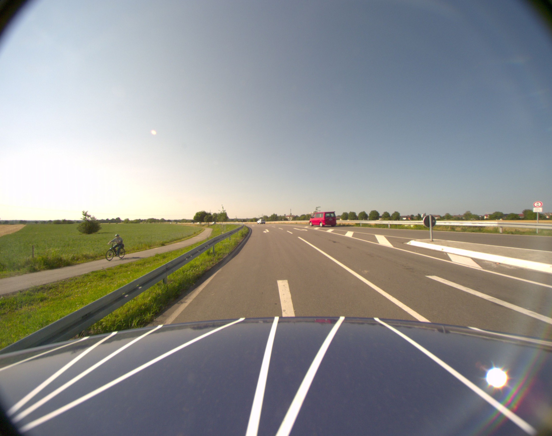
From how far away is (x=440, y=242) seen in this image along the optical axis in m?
10.1

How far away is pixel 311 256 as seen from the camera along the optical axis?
8002 millimetres

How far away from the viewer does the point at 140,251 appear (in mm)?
18032

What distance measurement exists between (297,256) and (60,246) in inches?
1022

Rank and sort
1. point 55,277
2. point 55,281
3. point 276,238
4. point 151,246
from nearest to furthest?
1. point 55,281
2. point 55,277
3. point 276,238
4. point 151,246

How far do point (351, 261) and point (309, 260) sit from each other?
59.0 inches

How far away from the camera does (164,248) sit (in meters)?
20.8

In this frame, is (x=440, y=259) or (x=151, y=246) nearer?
(x=440, y=259)

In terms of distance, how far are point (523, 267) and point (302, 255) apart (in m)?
6.38

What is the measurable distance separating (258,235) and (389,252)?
11.3 m

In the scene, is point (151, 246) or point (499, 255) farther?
point (151, 246)

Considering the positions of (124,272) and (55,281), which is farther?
(124,272)

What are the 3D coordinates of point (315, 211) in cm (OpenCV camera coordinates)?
(916, -214, 4633)

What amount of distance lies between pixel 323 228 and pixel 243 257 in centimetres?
1622

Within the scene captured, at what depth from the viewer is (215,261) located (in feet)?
25.5

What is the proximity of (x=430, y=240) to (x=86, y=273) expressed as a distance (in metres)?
18.1

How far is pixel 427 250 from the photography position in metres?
8.35

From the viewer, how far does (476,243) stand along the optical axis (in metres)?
9.57

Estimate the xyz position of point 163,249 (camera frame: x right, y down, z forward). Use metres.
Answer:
(-11.32, 2.96, 19.31)

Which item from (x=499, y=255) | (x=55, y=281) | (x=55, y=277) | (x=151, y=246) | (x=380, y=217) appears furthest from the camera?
(x=380, y=217)

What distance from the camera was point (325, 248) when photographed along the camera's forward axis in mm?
9743

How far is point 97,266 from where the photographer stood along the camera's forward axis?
36.8 feet

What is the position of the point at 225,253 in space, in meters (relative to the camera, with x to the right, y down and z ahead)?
(-2.38, 1.53, 8.99)
